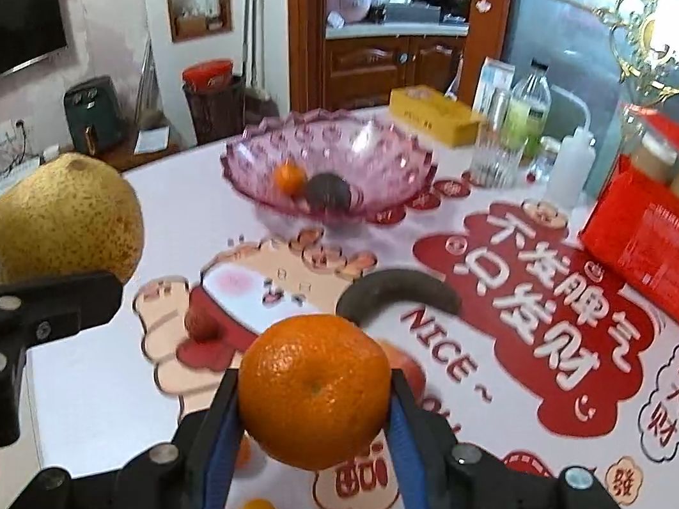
Would you mind estimating how wide the mandarin at (313,380) is? [inches] Digits only.
Answer:
1.6
